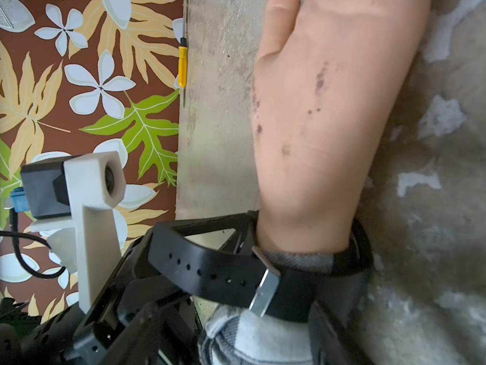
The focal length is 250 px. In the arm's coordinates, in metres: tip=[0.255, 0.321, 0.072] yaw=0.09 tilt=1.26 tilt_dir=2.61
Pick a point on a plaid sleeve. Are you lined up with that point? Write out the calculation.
Plaid sleeve: pixel (254, 351)
Where the gripper would land if lowered vertically: (278, 308)
Gap right in the image ≈ -0.005 m
Gap up in the image ≈ -0.017 m
Image right, in the arm's axes = (cos(yaw), sin(yaw)) = (cos(0.09), sin(0.09)) = (0.996, 0.090)
Image up, in the arm's axes = (-sin(yaw), cos(yaw)) = (-0.090, 0.996)
Move = gap right × image right + gap up × image up = -0.005 × (0.996, 0.090) + (-0.017) × (-0.090, 0.996) = (-0.003, -0.017) m
Goal = tip + move = (0.255, 0.321) + (-0.003, -0.017) = (0.252, 0.304) m
Length of the move = √((-0.003)² + (-0.017)²) = 0.017 m
Lined up (within 0.02 m)? 0.017 < 0.02, so yes
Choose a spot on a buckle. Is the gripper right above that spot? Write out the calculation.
Buckle: pixel (268, 284)
Where the gripper would land if lowered vertically: (278, 308)
Gap right in the image ≈ 0.003 m
Gap up in the image ≈ 0.010 m
Image right, in the arm's axes = (cos(yaw), sin(yaw)) = (cos(0.09), sin(0.09)) = (0.996, 0.090)
Image up, in the arm's axes = (-sin(yaw), cos(yaw)) = (-0.090, 0.996)
Move = gap right × image right + gap up × image up = 0.003 × (0.996, 0.090) + 0.010 × (-0.090, 0.996) = (0.002, 0.010) m
Goal = tip + move = (0.255, 0.321) + (0.002, 0.010) = (0.257, 0.331) m
Length of the move = √(0.002² + 0.010²) = 0.010 m
Lined up (within 0.02 m)? 0.010 < 0.02, so yes
